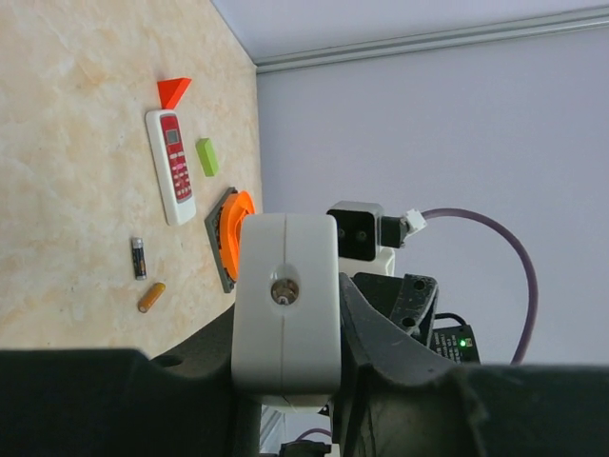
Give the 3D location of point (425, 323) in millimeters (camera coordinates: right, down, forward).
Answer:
(80, 62, 271)

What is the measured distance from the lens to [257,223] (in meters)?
0.086

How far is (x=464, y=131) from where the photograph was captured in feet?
2.876

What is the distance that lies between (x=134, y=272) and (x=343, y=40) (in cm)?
70.8

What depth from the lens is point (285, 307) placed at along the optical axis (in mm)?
80

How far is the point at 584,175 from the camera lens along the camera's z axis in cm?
82.8

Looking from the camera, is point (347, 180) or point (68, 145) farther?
point (347, 180)

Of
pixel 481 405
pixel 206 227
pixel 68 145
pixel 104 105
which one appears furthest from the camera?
pixel 206 227

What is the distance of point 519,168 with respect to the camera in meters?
0.853

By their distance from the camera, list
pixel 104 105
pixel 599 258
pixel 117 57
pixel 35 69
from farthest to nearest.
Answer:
pixel 599 258 → pixel 117 57 → pixel 104 105 → pixel 35 69

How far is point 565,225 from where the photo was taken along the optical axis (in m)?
0.830

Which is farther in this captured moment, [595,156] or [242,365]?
[595,156]

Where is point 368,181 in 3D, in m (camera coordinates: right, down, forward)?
(0.141, -0.104, 0.911)

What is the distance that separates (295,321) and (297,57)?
949 millimetres

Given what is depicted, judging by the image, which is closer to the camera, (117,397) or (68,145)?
(117,397)

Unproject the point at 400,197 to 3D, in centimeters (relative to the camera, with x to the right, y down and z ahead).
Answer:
(20.7, -6.7, 89.6)

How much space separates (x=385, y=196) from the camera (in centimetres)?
90.2

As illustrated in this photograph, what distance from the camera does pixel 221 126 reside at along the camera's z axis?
680 mm

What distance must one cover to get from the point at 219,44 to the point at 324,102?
12.06 inches

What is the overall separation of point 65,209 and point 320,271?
313mm

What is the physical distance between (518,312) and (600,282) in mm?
168

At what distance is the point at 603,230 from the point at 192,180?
2.610ft

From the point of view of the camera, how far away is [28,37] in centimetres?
30.1
